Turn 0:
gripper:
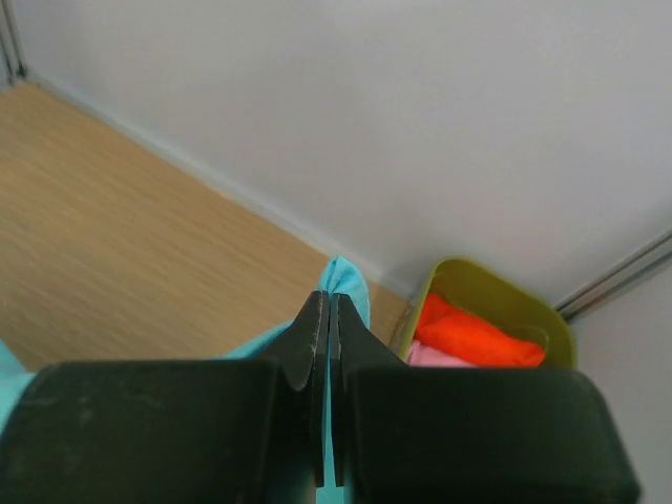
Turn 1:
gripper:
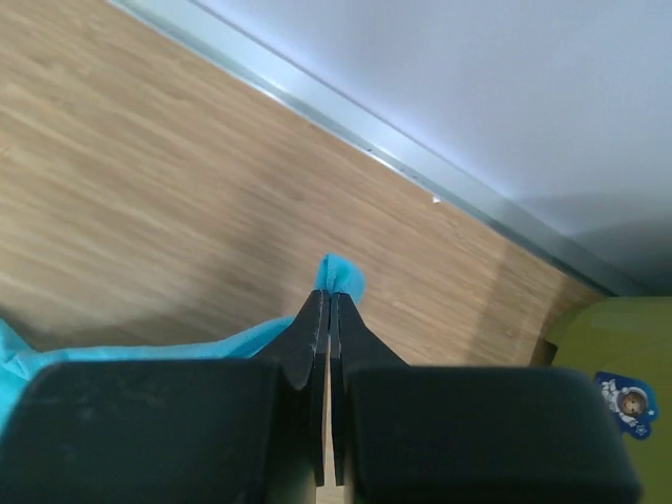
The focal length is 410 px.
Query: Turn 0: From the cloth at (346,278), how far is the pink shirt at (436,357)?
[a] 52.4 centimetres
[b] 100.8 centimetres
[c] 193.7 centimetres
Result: [a] 52.4 centimetres
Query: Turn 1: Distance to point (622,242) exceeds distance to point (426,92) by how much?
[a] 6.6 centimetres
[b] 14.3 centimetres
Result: [a] 6.6 centimetres
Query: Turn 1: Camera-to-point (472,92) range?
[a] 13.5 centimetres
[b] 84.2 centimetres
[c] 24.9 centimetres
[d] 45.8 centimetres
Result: [c] 24.9 centimetres
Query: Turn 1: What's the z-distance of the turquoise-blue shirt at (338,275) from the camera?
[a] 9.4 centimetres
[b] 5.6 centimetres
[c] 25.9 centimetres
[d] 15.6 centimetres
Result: [d] 15.6 centimetres
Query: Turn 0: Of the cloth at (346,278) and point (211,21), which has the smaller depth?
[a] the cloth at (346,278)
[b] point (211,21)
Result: [a] the cloth at (346,278)
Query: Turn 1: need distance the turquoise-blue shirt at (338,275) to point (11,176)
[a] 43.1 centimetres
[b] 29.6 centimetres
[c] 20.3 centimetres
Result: [c] 20.3 centimetres
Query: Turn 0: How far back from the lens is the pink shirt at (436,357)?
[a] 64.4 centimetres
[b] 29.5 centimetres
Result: [a] 64.4 centimetres
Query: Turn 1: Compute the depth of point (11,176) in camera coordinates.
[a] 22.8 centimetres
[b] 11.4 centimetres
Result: [a] 22.8 centimetres
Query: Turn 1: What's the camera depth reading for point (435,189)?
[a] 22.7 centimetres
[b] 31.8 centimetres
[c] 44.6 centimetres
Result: [b] 31.8 centimetres
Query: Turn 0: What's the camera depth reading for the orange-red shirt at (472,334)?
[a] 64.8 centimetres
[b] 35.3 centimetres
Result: [a] 64.8 centimetres
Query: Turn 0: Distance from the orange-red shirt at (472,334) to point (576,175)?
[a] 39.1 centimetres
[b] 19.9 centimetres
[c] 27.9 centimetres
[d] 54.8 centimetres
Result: [c] 27.9 centimetres
